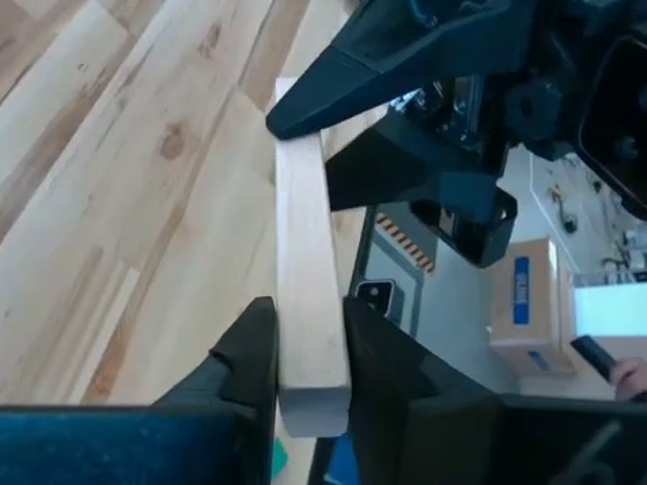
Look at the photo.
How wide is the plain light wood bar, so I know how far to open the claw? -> about 14 millimeters
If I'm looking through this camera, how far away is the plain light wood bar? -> about 114 millimeters
